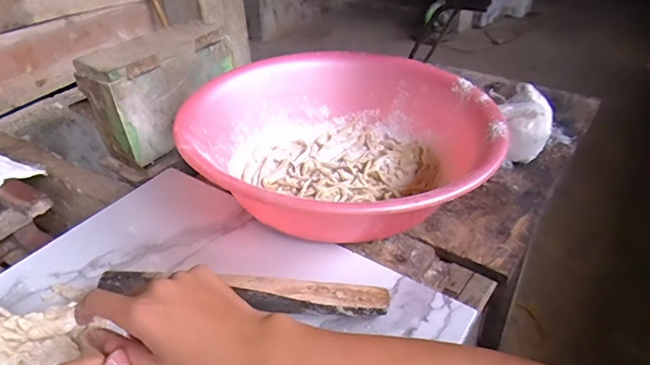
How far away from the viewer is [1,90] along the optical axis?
1.413m

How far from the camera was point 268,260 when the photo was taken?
53.2 cm

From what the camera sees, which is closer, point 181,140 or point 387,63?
point 181,140

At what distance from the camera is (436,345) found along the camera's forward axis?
0.360m

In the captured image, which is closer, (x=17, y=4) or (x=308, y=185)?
(x=308, y=185)

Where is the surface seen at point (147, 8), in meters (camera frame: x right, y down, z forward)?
(-0.737, -0.721, 1.807)

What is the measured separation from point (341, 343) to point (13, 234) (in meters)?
1.044

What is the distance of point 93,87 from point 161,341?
784 mm

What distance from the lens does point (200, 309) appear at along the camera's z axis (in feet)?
1.055

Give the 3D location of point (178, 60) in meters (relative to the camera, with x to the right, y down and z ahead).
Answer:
(-0.337, -0.280, 1.001)

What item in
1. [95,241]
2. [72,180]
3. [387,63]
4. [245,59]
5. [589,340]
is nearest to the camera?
[95,241]

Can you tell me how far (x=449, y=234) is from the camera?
55.9 cm

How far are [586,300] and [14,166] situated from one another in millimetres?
1688

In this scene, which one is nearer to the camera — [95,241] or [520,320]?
[95,241]

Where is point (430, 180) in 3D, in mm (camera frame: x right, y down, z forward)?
(151, -3, 629)

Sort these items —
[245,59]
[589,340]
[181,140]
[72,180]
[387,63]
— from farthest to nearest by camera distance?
1. [245,59]
2. [589,340]
3. [72,180]
4. [387,63]
5. [181,140]

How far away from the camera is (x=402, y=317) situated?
0.447 metres

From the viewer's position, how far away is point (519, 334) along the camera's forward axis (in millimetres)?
1388

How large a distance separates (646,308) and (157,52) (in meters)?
1.581

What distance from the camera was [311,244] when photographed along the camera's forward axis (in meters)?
0.536

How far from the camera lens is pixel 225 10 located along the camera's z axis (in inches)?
72.83

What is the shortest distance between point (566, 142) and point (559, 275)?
95.8 cm

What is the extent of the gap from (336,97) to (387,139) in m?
0.115
